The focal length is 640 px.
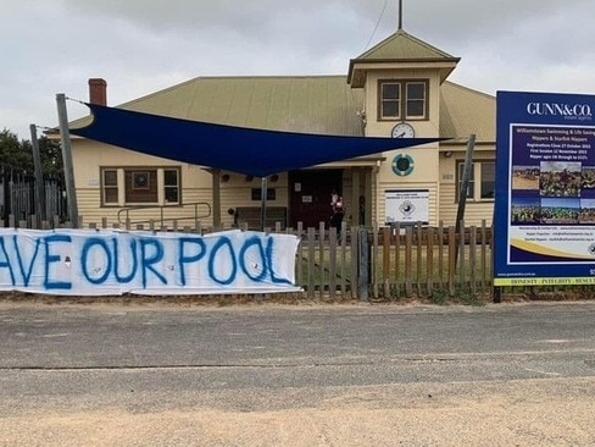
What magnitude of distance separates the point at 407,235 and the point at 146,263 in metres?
4.07

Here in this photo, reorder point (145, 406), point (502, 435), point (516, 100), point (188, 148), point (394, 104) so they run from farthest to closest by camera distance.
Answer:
point (394, 104)
point (188, 148)
point (516, 100)
point (145, 406)
point (502, 435)

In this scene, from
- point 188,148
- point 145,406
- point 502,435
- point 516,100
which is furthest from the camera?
point 188,148

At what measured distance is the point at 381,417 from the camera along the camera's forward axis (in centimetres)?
454

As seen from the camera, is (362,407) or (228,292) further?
(228,292)

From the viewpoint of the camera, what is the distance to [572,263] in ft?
32.3

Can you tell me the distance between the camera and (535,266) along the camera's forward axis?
9.77 m

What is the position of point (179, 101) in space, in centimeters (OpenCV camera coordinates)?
(-431, -446, 2371)

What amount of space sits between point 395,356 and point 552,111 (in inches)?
204

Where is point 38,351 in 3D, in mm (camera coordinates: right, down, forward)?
(-2719, 1338, 6832)

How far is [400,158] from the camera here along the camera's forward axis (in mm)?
20694

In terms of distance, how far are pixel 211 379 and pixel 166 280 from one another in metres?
4.49

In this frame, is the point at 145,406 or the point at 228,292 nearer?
the point at 145,406

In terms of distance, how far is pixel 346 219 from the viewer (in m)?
22.3

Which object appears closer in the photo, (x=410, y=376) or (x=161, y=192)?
(x=410, y=376)

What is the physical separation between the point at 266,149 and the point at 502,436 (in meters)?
8.00

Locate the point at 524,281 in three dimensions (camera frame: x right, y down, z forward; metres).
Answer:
(3.50, 0.89, 9.75)

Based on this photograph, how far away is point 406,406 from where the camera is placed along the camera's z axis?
4822 millimetres

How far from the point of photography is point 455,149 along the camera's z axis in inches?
839

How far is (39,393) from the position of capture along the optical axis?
529 centimetres

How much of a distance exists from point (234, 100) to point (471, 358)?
18956mm

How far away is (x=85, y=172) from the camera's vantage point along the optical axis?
22.5m

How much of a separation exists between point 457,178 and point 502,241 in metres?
12.5
